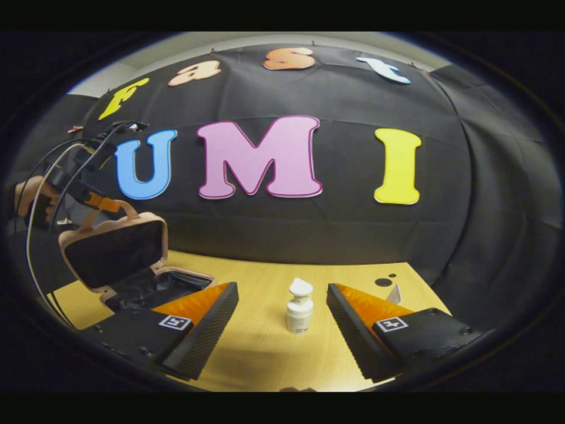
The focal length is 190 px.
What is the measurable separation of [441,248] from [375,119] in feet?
1.93

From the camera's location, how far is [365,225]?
53.3 centimetres

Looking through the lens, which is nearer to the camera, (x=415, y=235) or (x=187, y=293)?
(x=187, y=293)

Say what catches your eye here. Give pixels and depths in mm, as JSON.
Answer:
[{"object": "pale wooden worktop", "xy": [268, 353], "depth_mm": 253}, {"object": "white tube", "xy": [394, 292], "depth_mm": 268}, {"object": "white pump bottle", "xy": [299, 307], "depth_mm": 272}, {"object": "small peach hard-shell suitcase", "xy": [139, 282], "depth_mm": 365}]

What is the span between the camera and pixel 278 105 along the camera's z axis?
0.47 meters

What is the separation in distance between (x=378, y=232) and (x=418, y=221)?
15.9 cm

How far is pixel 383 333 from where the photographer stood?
0.06 m

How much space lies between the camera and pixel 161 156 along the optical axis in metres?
0.54

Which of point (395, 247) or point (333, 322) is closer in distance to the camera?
point (333, 322)

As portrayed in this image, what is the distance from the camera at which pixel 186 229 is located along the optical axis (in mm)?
605

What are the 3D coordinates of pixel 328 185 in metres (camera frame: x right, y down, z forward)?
(0.128, -0.084, 0.505)

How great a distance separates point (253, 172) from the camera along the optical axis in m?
0.51

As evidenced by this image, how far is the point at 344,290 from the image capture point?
0.416ft

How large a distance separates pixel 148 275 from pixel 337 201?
59.2 centimetres

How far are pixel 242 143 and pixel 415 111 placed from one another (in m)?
0.59

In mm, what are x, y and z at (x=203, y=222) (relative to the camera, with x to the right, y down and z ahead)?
(-260, 40, 584)

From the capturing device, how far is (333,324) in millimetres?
330

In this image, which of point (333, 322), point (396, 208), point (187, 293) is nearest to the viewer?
point (333, 322)
